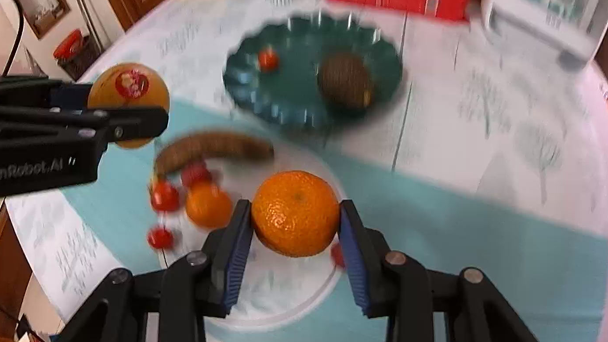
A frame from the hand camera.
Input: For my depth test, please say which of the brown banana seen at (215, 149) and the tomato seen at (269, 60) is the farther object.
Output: tomato
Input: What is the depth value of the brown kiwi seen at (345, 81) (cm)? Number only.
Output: 27.8
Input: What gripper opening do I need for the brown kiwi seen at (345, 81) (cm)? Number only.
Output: 6.1
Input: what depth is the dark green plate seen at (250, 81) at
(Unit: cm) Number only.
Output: 35.9
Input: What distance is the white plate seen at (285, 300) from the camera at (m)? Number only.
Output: 0.207
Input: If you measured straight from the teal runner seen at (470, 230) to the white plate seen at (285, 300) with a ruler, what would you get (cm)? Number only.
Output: 19.2
